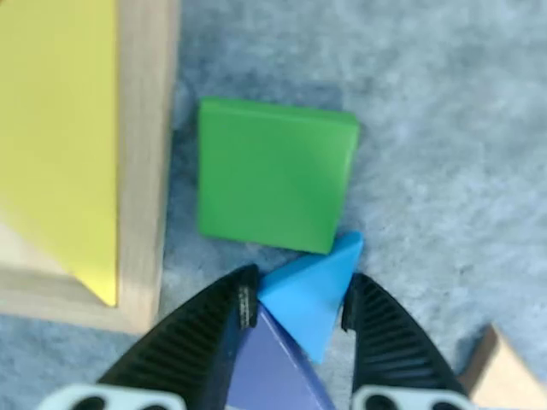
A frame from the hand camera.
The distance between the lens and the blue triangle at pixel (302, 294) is 12.1cm.
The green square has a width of 3.8cm.
